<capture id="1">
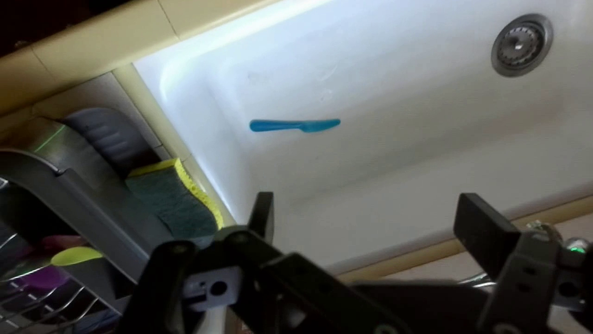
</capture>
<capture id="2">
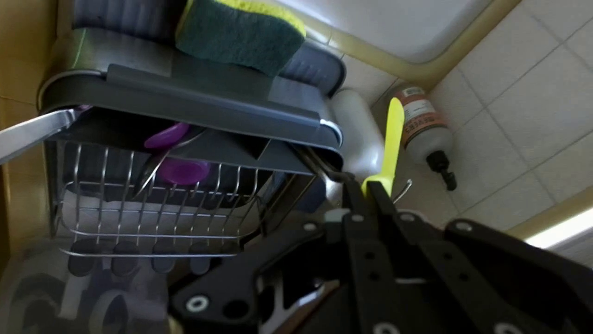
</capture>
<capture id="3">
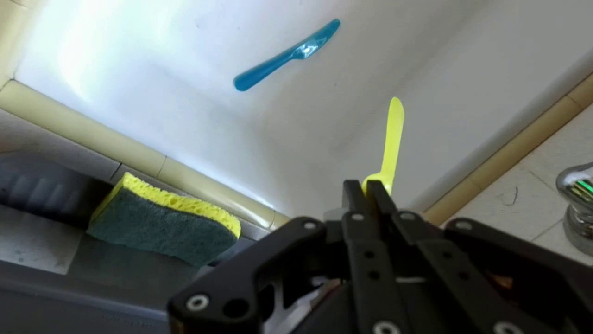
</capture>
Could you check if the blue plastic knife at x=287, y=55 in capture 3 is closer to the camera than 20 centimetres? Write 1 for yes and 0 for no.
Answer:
0
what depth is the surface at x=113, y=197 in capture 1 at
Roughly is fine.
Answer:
around 39 centimetres
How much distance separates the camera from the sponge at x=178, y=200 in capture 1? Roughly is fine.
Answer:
around 42 centimetres
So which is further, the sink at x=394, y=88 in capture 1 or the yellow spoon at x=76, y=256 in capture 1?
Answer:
the sink
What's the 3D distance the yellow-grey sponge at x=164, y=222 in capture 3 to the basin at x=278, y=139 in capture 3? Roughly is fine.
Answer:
around 29 centimetres
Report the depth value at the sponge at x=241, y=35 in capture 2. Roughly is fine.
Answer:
around 34 centimetres
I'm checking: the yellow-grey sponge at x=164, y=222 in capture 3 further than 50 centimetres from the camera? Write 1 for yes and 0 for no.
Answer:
0
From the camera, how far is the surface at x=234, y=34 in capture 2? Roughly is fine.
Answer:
around 34 centimetres
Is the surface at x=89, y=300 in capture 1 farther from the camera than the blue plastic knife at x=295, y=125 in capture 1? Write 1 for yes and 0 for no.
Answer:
0
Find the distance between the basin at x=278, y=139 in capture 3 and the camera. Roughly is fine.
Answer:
around 56 centimetres
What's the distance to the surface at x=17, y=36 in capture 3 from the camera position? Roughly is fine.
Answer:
around 26 centimetres
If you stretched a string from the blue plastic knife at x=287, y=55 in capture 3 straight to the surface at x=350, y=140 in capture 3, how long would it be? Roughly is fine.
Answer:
around 19 centimetres
